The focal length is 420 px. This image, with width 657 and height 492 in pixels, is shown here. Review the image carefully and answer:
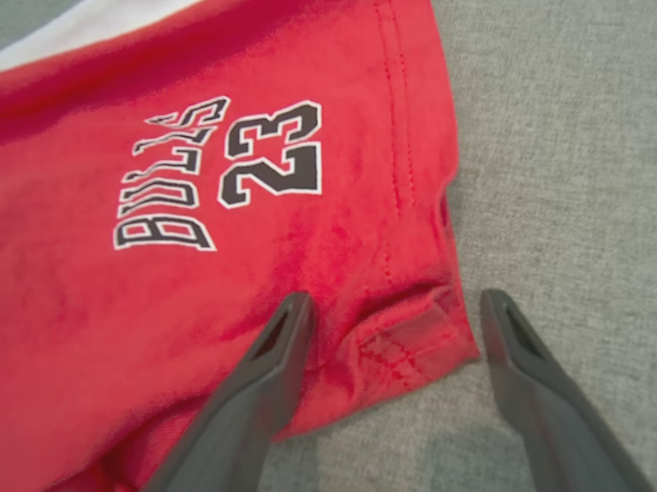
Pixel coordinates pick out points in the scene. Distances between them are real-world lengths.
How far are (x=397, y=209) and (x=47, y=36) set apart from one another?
0.444 ft

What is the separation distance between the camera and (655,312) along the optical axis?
3.40 inches

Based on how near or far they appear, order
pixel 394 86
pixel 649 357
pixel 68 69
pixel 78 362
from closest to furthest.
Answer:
pixel 649 357 → pixel 78 362 → pixel 394 86 → pixel 68 69

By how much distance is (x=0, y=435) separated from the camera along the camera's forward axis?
0.314ft

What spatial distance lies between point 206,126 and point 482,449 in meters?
0.123

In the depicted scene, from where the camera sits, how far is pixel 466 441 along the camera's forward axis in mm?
87

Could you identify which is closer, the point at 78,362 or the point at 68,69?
the point at 78,362

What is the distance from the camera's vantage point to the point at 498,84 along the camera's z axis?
130mm

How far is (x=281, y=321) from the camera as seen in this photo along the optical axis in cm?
9.6

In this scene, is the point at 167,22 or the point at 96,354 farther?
the point at 167,22

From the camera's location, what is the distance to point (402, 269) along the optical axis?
95mm

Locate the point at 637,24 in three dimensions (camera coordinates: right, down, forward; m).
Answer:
(0.101, -0.073, 0.130)

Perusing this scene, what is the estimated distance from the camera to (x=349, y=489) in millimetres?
90

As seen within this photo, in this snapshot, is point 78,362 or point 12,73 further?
point 12,73

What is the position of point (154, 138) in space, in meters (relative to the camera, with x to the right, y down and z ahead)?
(-0.055, -0.034, 0.145)

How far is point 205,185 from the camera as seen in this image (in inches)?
5.11

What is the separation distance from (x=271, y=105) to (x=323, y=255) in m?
0.059

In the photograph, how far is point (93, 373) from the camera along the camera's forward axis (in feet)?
0.331

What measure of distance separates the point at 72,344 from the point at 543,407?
104mm

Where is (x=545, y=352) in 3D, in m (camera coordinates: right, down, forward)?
(0.042, 0.020, 0.077)

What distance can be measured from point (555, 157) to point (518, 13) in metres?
0.066

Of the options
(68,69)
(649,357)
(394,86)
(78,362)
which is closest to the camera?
(649,357)
